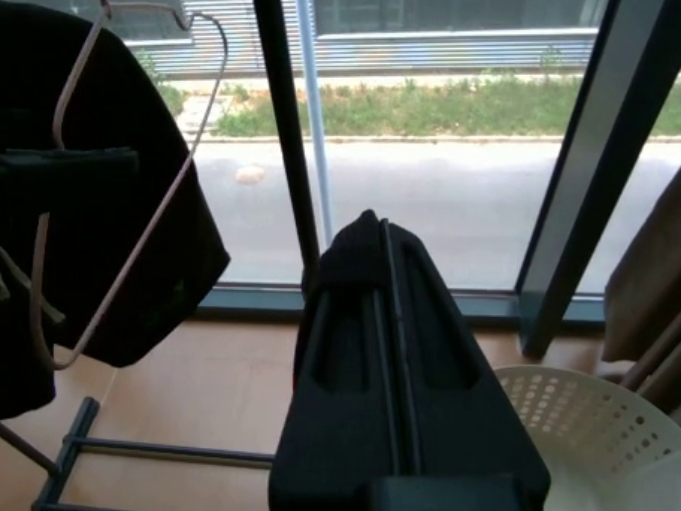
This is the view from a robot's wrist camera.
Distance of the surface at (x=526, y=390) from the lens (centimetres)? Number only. 106.6
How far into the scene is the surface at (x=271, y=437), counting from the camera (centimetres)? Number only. 117.9
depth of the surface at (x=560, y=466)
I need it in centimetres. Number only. 107.6
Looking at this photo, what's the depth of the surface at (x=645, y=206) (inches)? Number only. 43.5
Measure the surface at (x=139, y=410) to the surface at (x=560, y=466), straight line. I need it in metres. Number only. 1.039
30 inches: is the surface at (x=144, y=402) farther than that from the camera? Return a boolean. true
